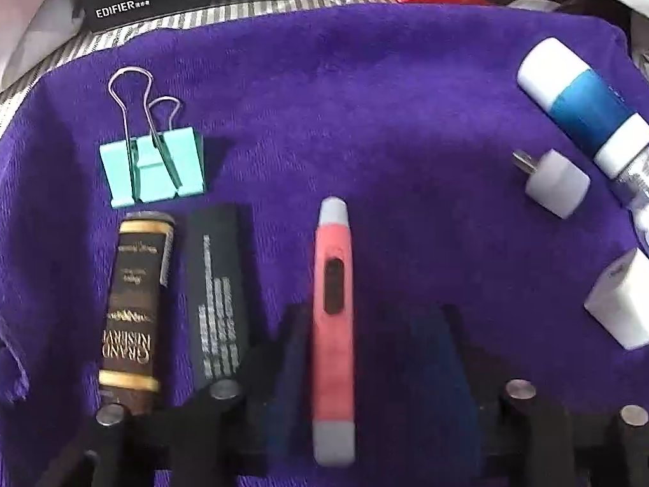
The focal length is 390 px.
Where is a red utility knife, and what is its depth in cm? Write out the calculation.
Pixel: (332, 322)
Endpoints: (312, 332), (354, 331)
Size in the image = √((354 − 312)² + (332 − 331)²) = 42 px
Actual size ≈ 1.2 cm
Depth = focal length × actual size ÷ size in the image = 390 × 1.2 ÷ 42 = 11.1 cm
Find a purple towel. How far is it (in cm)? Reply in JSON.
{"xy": [379, 105], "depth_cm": 17.9}
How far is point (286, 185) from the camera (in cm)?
15.1
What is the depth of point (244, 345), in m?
0.110
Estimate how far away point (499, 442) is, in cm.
6.6
